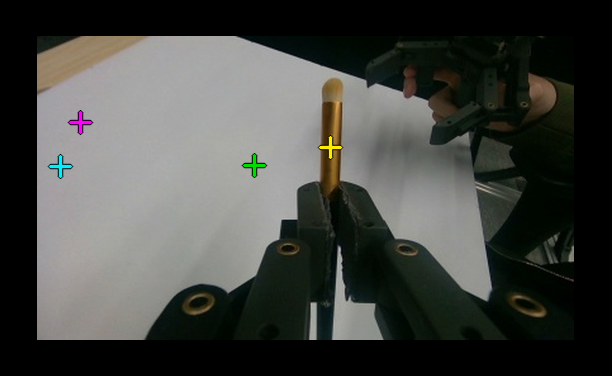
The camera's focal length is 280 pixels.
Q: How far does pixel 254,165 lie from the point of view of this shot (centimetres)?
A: 29.8cm.
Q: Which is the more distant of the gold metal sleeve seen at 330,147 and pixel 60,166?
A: Pixel 60,166.
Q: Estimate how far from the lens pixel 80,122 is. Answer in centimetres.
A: 28.8cm.
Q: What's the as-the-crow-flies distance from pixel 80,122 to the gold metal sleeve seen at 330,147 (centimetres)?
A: 31.9cm.
